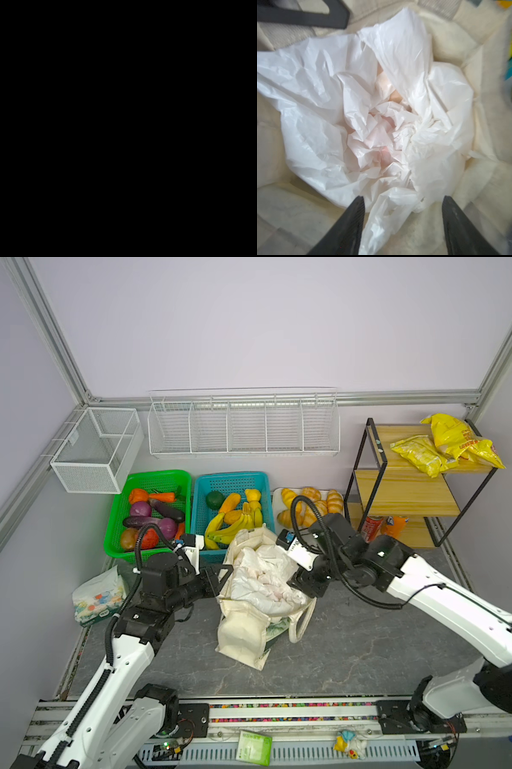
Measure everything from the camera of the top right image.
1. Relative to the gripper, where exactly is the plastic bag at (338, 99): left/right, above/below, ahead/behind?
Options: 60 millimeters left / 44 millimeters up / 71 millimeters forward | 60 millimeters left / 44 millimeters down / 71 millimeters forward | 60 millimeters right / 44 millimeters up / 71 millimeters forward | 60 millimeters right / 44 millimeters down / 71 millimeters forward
60 millimeters left / 44 millimeters up / 71 millimeters forward
